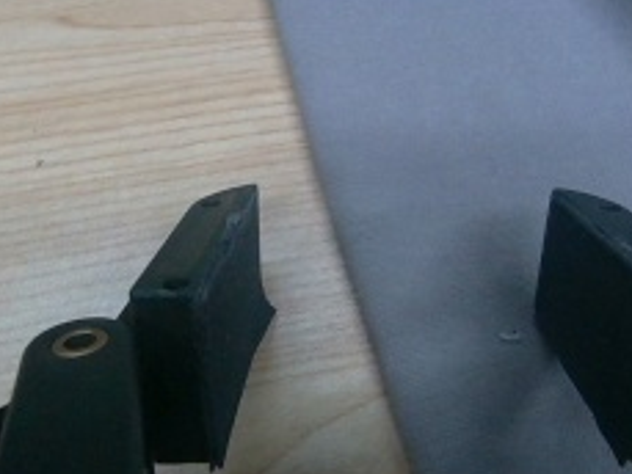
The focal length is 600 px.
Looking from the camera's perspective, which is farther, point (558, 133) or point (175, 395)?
point (558, 133)

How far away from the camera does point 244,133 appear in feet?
0.415

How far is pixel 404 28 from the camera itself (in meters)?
0.129

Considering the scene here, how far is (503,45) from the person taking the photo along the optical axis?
12.6 cm

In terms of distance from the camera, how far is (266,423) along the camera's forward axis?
100 millimetres

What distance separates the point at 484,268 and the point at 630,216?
24mm

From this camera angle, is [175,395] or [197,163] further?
[197,163]

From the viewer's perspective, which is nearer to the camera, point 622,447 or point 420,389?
point 622,447

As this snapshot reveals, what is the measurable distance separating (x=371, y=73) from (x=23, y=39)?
82 millimetres

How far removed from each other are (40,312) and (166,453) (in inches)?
2.08

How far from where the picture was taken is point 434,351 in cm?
10.3

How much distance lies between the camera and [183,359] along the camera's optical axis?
0.225 ft

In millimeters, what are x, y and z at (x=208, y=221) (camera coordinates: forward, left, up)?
(85, 15, 2)

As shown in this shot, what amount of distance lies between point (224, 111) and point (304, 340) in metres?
0.054

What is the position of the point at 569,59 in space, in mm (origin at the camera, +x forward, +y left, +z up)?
(128, -56, 39)

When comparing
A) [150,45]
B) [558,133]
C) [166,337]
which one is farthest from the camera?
[150,45]

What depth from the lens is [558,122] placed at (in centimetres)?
11.3

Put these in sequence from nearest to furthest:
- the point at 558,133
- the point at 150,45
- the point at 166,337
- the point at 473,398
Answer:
the point at 166,337
the point at 473,398
the point at 558,133
the point at 150,45

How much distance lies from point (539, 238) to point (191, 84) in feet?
0.265

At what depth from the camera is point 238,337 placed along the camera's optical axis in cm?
8.0

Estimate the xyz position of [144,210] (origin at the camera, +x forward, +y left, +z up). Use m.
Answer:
(0.119, 0.033, 0.005)

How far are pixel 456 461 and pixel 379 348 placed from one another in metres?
0.025

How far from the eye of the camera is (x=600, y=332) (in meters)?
0.076
